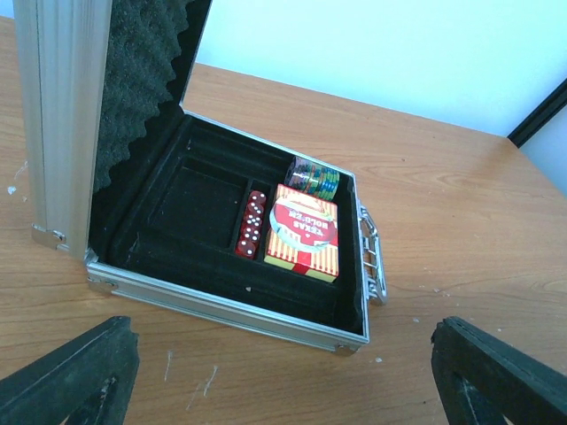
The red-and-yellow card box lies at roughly 11.8 inches from the camera.
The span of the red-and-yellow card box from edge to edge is 2.6 inches.
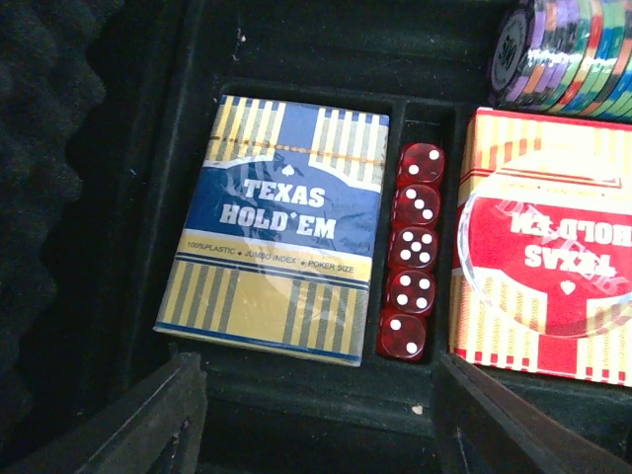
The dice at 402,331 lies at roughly 5.4 inches from the camera.
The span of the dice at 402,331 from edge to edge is 0.6 inches.
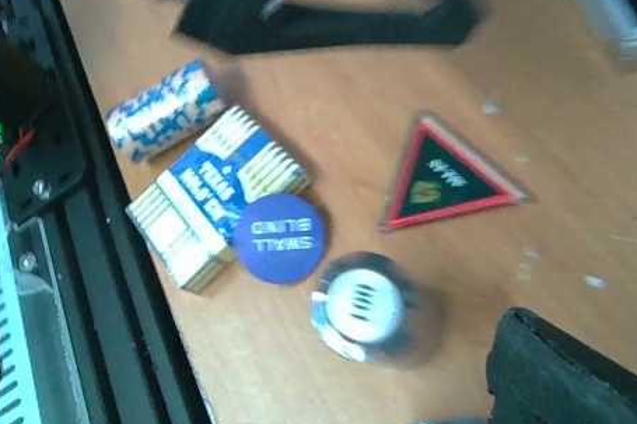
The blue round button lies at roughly 11.2 inches from the camera.
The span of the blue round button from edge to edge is 1.8 inches.
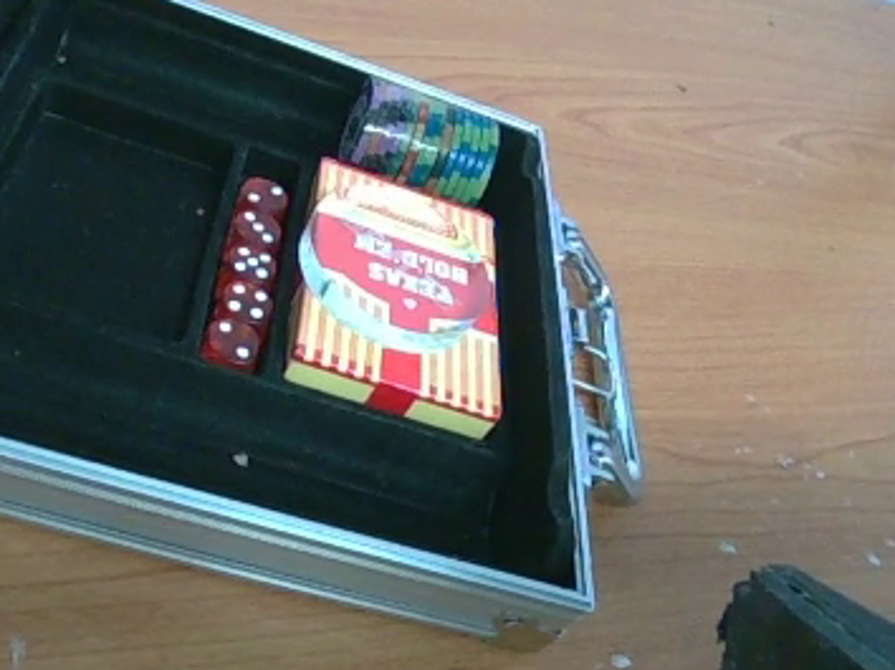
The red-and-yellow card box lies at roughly 11.6 inches from the camera.
